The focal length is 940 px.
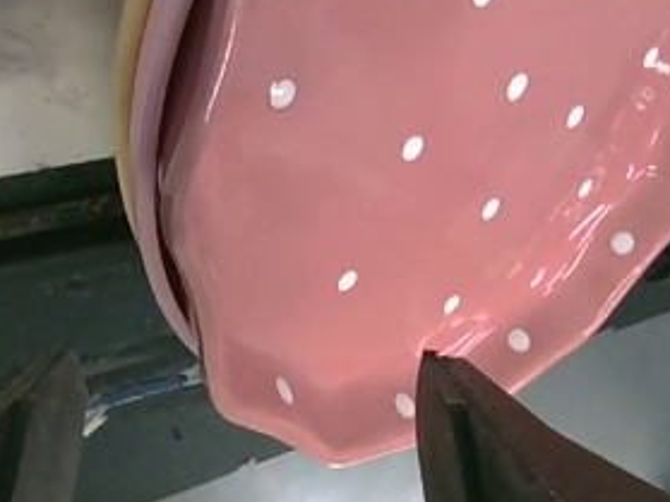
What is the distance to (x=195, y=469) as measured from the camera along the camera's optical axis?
1.066 feet

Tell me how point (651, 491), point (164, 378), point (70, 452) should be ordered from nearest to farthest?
point (651, 491)
point (70, 452)
point (164, 378)

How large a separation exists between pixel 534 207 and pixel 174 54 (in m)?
0.134

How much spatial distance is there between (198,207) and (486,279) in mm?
111

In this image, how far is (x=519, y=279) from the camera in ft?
0.894

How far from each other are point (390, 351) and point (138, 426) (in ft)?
0.301

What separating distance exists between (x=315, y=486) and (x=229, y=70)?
0.259 meters

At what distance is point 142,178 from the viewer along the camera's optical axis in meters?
0.165

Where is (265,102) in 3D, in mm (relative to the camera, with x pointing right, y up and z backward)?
(-13, 28, -175)

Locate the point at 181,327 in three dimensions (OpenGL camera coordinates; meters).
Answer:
(-0.032, -0.016, -0.192)

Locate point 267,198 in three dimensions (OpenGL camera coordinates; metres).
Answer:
(-0.014, 0.011, -0.189)

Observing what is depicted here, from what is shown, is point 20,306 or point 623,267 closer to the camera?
point 20,306

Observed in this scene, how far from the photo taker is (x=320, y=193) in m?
0.199

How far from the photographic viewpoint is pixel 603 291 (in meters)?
0.286

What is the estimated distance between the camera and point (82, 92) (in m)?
0.199

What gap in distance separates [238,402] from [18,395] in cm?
8.2

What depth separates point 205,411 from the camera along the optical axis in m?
0.305

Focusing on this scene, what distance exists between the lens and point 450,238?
0.787 ft

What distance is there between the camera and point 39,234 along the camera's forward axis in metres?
0.226

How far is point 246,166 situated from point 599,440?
1.426 ft

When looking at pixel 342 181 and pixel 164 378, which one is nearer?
pixel 342 181

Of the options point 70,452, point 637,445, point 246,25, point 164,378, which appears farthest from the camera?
point 637,445

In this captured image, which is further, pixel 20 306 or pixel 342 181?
pixel 20 306
